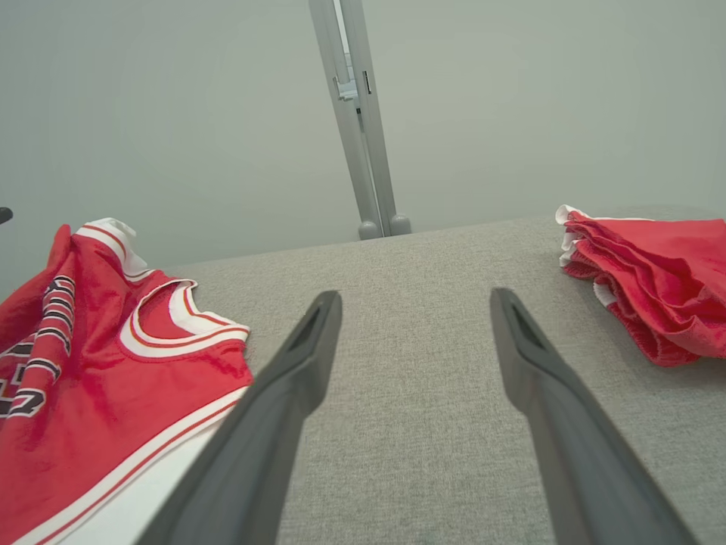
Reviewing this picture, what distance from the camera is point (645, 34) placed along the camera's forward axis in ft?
1.769

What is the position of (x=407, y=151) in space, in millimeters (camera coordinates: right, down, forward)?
(82, -222, 681)

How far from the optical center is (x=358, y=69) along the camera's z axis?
0.608 m

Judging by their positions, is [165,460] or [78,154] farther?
[78,154]

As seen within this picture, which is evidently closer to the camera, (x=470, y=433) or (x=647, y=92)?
(x=470, y=433)

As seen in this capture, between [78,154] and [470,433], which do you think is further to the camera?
[78,154]

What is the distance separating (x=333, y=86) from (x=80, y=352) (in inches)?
20.25

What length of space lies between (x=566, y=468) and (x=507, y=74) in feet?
2.222

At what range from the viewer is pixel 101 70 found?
627 millimetres

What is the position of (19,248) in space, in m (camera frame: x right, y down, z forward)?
(-0.732, -0.051, 0.836)

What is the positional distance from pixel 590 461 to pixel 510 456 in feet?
0.520

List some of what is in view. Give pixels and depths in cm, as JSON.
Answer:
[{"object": "jersey", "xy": [108, 394], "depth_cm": 28.2}, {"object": "metal post", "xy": [360, 113], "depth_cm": 65.1}]

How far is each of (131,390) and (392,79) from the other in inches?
22.40

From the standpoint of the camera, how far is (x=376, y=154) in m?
0.688

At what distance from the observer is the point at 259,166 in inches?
27.77

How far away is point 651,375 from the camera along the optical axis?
0.702 feet

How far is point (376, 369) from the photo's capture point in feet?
0.857

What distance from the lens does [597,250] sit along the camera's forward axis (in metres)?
0.255
